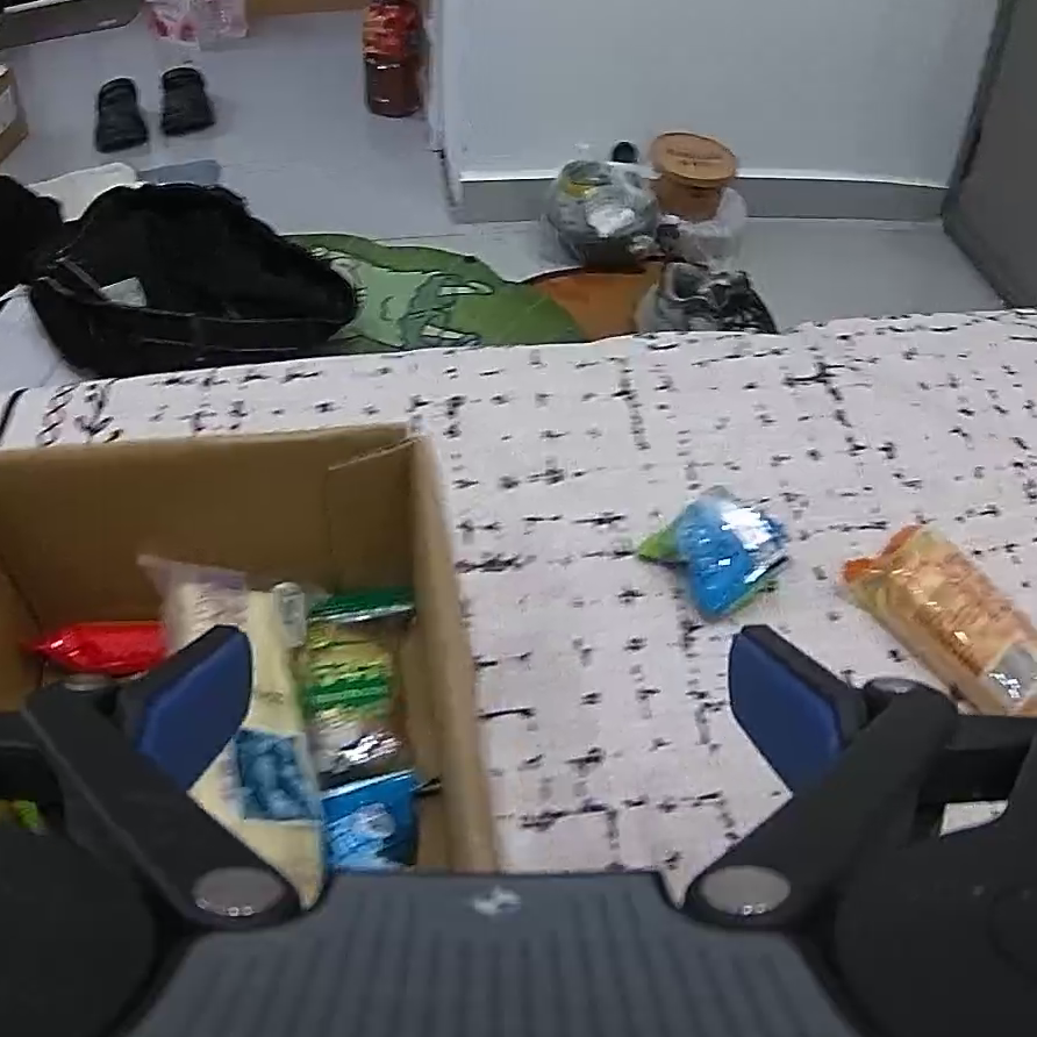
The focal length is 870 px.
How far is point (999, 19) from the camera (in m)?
1.191
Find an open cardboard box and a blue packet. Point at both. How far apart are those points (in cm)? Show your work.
Open cardboard box: at (440, 585), depth ≈ 21.4 cm
Blue packet: at (716, 548), depth ≈ 31.7 cm
Gap in the image plane ≈ 9.8 cm
Depth gap = 31.7 − 21.4 = 10.3 cm
Straight-line distance = √(gap in the image plane² + depth gap²) = √(9.8² + 10.3²) = 14.2 cm
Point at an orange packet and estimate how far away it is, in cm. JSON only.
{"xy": [956, 621], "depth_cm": 28.6}
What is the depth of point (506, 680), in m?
0.304
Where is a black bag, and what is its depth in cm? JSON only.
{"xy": [186, 290], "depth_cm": 92.9}
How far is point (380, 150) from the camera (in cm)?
156.7
